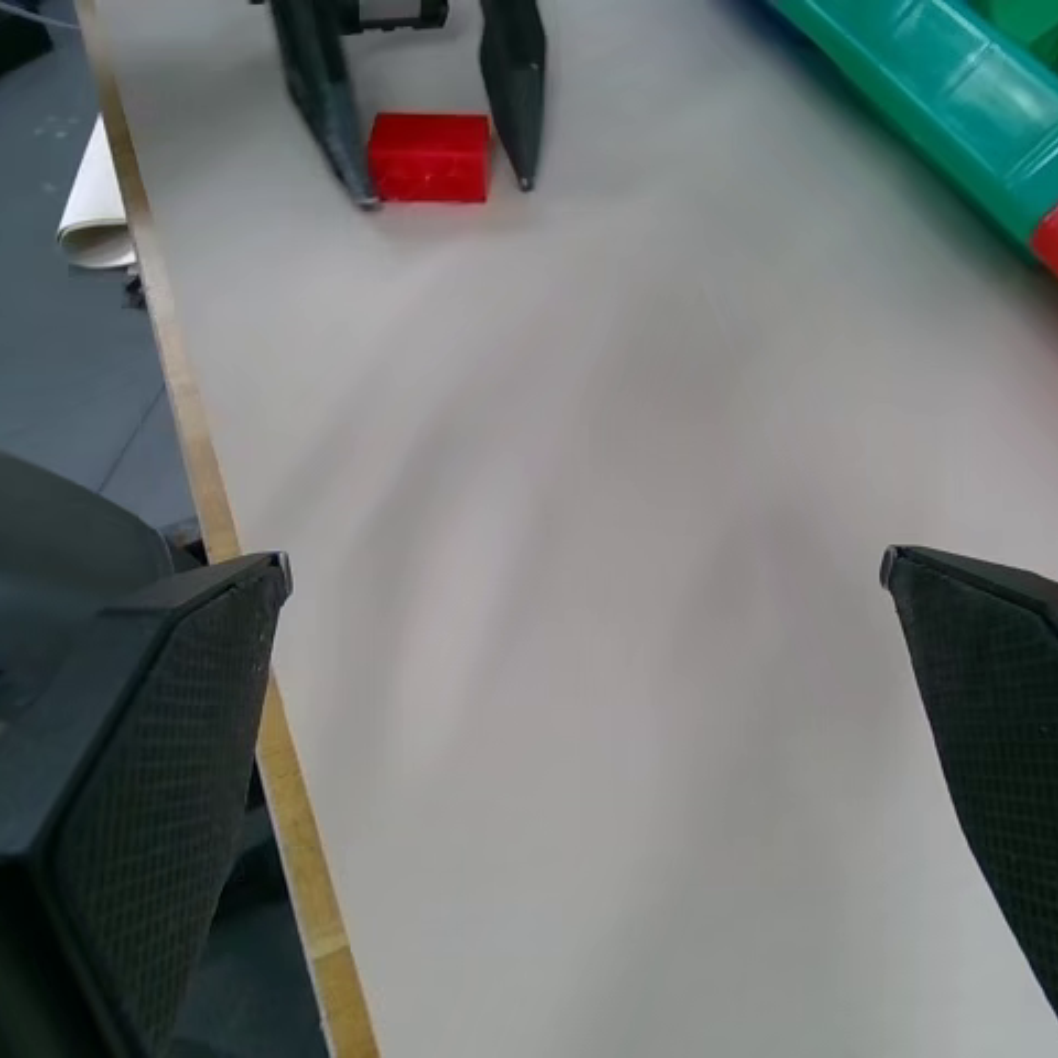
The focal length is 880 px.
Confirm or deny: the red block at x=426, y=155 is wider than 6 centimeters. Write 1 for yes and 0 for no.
0
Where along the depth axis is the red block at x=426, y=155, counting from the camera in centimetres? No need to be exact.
23 centimeters.
